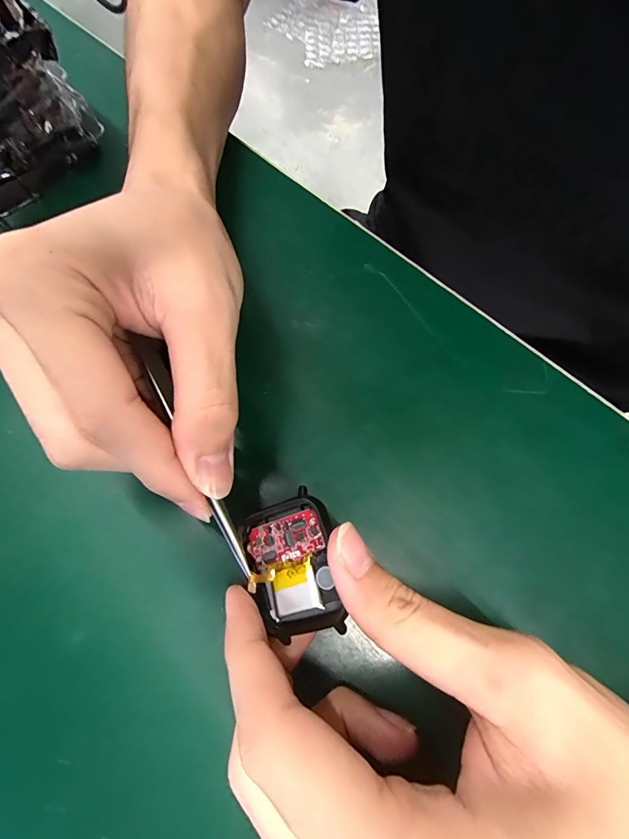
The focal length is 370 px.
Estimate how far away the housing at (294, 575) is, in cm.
13.3
